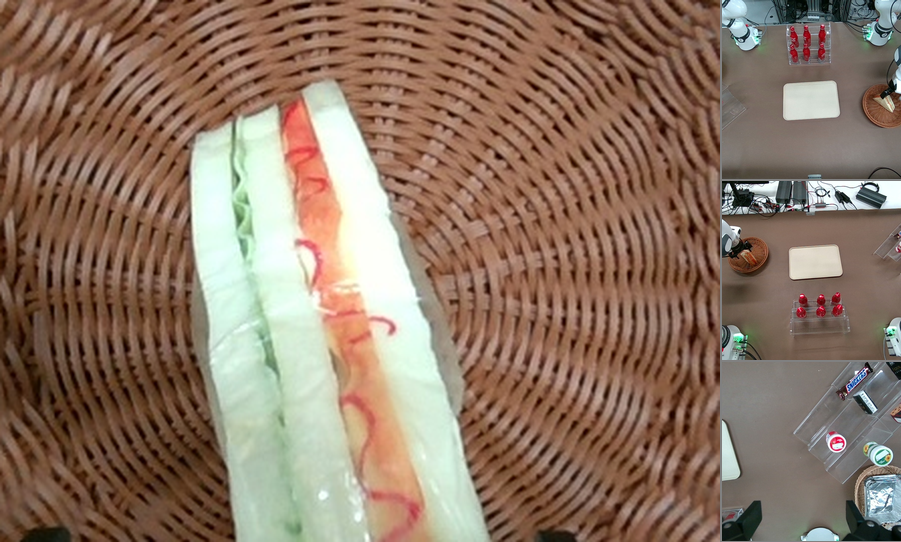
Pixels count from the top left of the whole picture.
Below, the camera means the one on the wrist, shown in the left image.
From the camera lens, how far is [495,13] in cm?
24.7

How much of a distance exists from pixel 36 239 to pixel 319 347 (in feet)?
0.402

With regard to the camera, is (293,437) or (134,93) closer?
(293,437)

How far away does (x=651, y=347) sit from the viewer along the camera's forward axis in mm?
254

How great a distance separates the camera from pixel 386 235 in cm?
19.0

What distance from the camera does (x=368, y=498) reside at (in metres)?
0.154

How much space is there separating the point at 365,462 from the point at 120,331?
12.2 centimetres

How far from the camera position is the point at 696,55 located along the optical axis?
22.9 cm

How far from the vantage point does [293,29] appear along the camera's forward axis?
0.245 metres

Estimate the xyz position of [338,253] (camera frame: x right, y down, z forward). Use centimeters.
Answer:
(-0.5, -0.4, 18.8)

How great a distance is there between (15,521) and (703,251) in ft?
0.754

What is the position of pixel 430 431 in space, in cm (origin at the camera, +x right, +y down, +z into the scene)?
(1.5, 3.3, 16.2)

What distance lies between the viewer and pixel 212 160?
0.702 feet

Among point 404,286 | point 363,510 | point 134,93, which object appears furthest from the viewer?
point 134,93

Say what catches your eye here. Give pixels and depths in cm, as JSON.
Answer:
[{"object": "basket", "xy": [685, 102], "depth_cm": 24.1}, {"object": "sandwich", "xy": [324, 427], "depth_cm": 16.2}]

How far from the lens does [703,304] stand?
0.826 feet

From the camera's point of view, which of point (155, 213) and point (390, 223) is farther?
point (155, 213)

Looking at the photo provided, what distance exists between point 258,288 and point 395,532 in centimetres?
6.5
